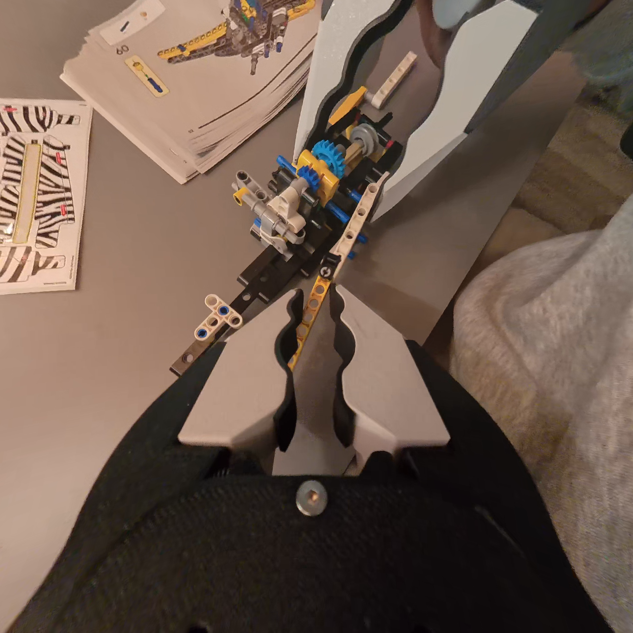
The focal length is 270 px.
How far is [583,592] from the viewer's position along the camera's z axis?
4.3 cm

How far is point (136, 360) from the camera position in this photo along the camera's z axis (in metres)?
0.163

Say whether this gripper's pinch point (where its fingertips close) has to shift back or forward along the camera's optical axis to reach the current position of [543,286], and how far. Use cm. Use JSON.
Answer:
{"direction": "forward", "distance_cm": 4.5}

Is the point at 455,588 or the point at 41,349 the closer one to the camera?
the point at 455,588

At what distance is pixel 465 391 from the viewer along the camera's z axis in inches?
3.02

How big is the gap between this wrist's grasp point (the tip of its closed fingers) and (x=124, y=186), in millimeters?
157

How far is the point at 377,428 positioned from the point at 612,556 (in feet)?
0.284

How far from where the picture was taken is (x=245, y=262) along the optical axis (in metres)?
0.185

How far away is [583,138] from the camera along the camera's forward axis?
1276mm

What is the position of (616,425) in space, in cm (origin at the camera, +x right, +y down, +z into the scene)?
(10.6, 3.9, 9.4)

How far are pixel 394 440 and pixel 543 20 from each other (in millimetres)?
165

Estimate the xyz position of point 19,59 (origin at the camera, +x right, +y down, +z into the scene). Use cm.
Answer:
(-21.8, -18.9, 19.5)

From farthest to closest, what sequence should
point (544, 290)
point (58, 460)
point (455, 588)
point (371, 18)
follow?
point (544, 290) > point (58, 460) > point (371, 18) > point (455, 588)

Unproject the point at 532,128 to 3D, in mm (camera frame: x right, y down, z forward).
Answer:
(199, -173, 245)

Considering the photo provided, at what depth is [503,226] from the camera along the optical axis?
23.4 cm

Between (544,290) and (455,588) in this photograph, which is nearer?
(455,588)

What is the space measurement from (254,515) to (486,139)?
1.030 ft

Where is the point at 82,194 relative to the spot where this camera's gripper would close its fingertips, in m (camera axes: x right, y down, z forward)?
(-0.159, -0.069, 0.028)

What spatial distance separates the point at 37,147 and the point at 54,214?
5.3 cm

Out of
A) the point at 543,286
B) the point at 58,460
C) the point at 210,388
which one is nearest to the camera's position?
the point at 210,388

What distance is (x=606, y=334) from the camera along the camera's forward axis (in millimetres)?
140

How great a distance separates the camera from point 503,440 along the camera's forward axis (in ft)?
0.211

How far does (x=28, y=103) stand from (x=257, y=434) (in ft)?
0.952

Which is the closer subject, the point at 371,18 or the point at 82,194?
the point at 371,18

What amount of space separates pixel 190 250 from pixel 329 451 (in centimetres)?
16.0

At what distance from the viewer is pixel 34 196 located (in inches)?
6.93

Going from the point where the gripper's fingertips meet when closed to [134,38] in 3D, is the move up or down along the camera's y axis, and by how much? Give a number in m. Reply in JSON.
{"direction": "up", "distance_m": 0.204}
